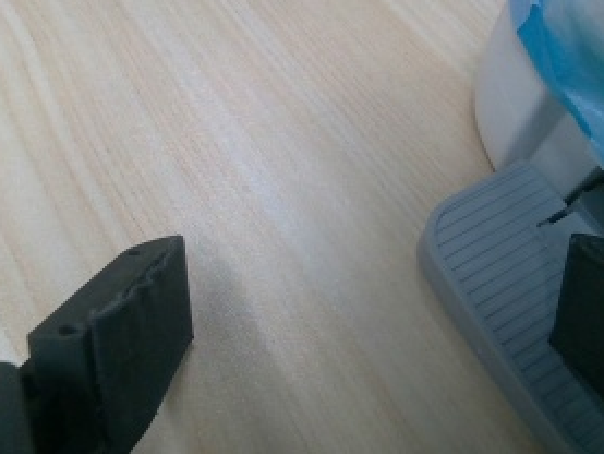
Input: Please determine how far apart the surface at (548, 29) and the surface at (570, 282) are. Answer in millimetres.
Output: 50 mm.
Input: What's the depth to the surface at (22, 206) in millimetres?
Output: 120 mm.
Input: Kindly provide the distance between the surface at (472, 136) and the surface at (22, 206). Answer in millimetres.
Output: 126 mm.
Input: What distance separates the surface at (548, 29) from the camera in millimetres?
Output: 91 mm.
